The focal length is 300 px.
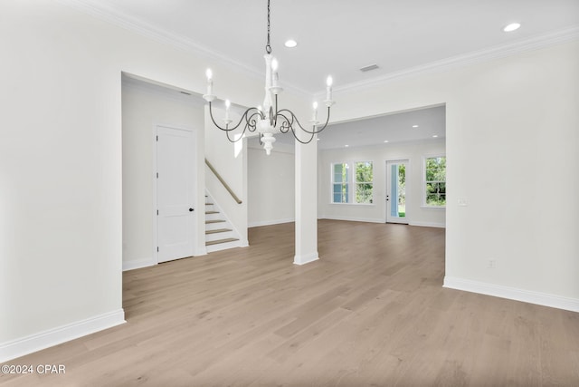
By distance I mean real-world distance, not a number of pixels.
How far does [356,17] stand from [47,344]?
12.9 ft

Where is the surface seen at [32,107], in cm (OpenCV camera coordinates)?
(-203, -68, 233)

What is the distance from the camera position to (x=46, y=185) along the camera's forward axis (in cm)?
240

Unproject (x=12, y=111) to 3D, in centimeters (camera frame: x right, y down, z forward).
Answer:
(-210, -62, 224)

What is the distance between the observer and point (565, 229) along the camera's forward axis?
3.15m

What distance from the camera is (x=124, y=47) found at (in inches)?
112

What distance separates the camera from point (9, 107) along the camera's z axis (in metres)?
2.23

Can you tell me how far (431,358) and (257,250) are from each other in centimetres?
423

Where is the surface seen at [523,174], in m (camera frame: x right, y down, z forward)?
(2.66, -0.22, 3.37)

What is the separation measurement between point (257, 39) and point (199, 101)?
98.1 inches

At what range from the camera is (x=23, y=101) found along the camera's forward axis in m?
2.29

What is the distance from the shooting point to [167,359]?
2207 mm

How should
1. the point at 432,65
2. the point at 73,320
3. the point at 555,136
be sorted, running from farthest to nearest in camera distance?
the point at 432,65 > the point at 555,136 > the point at 73,320

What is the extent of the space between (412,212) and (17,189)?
10.2 m

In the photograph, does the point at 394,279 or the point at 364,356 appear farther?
the point at 394,279

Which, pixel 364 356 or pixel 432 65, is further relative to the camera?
pixel 432 65

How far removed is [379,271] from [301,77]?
3158 millimetres

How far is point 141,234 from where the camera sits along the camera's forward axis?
15.9ft

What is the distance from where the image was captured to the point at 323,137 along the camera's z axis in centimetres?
910

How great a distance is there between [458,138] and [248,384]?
360cm

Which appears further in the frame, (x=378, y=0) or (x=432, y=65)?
(x=432, y=65)

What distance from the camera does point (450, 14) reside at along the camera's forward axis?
9.13ft

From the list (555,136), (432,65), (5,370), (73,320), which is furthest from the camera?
(432,65)
